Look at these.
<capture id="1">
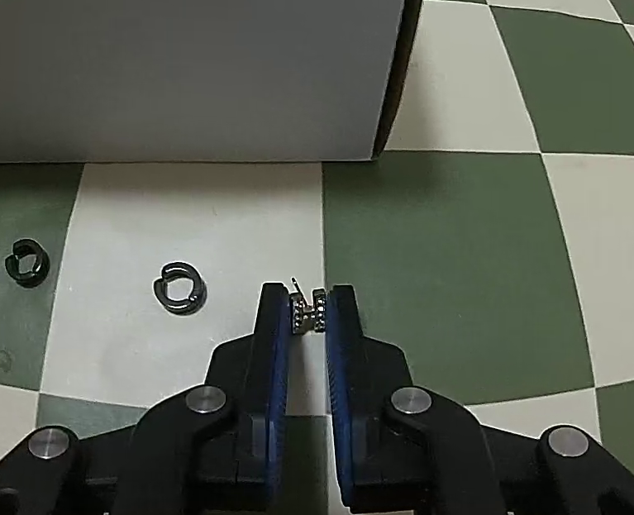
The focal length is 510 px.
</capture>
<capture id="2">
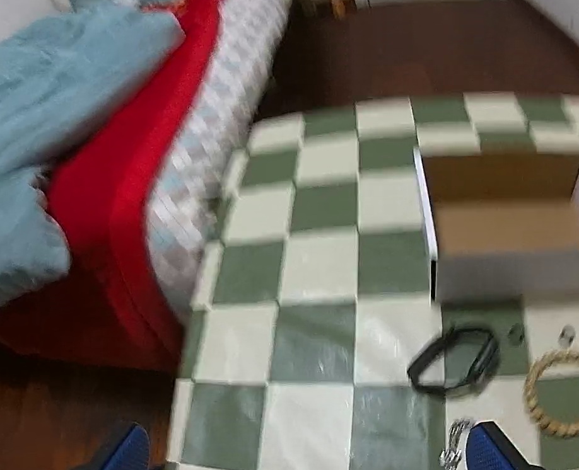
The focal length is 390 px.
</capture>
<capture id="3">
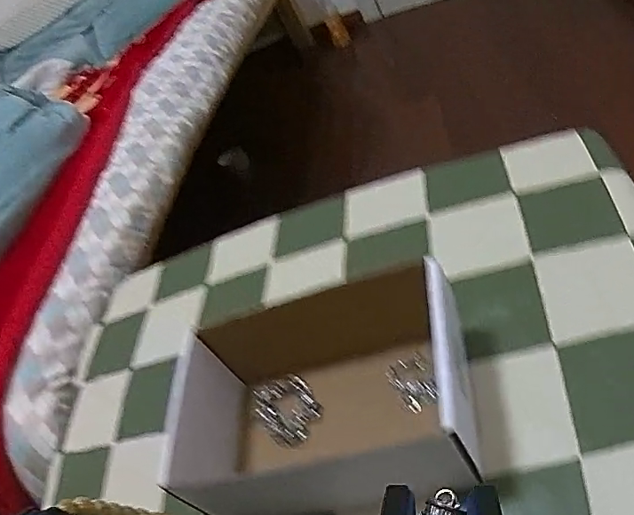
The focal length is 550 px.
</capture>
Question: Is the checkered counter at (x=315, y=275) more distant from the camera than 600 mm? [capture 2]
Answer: No

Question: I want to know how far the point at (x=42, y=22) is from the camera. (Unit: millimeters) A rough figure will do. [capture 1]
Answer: About 95 mm

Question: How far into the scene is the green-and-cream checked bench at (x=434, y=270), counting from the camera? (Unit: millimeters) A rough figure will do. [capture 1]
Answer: About 140 mm

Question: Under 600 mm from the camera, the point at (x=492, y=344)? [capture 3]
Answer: Yes

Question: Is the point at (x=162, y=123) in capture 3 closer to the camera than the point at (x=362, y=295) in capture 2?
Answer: No

